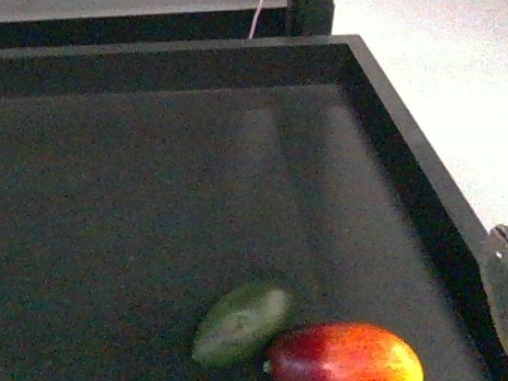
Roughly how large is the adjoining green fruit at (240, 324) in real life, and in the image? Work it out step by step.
True size: about 9.2 cm
Opposite edges: (202, 365), (277, 285)
Size in the image = sqrt((277 - 202)^2 + (365 - 285)^2) = 110 px
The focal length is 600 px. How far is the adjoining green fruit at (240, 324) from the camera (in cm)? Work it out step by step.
Depth = focal length * true size / size in the image = 600 * 9.2 / 110 = 50.2 cm
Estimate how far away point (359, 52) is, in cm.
85.6
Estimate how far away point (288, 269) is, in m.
0.602
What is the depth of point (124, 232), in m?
0.652
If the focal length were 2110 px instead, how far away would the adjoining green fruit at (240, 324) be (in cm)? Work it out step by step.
Depth = focal length * true size / size in the image = 2110 * 9.2 / 110 = 176.5 cm
